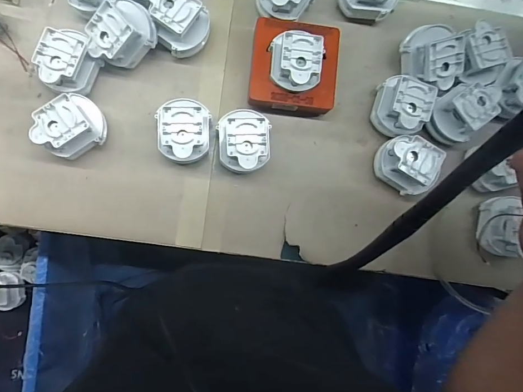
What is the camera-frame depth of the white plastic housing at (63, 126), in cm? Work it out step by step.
Edge pixels: (28, 132), (107, 131)
True span across the line of sight ~ 8.8 cm
Span in pixels = sqrt((107 - 28)**2 + (132 - 131)**2) = 79 px
Focal length ~ 350 px
Distance from the camera = focal length * true span / span in pixels = 350 * 8.8 / 79 = 39.0 cm
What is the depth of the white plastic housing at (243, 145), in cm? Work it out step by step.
Edge pixels: (243, 108), (243, 174)
True span across the line of sight ~ 7.4 cm
Span in pixels = 174 - 108 = 66 px
Distance from the camera = focal length * true span / span in pixels = 350 * 7.4 / 66 = 39.2 cm
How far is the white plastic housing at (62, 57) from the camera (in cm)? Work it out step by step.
Edge pixels: (35, 47), (97, 75)
True span across the line of sight ~ 7.5 cm
Span in pixels = sqrt((97 - 35)**2 + (75 - 47)**2) = 68 px
Distance from the camera = focal length * true span / span in pixels = 350 * 7.5 / 68 = 38.6 cm
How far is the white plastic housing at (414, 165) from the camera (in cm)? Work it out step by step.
Edge pixels: (372, 162), (443, 162)
True span across the line of sight ~ 8.3 cm
Span in pixels = 443 - 372 = 71 px
Distance from the camera = focal length * true span / span in pixels = 350 * 8.3 / 71 = 40.9 cm
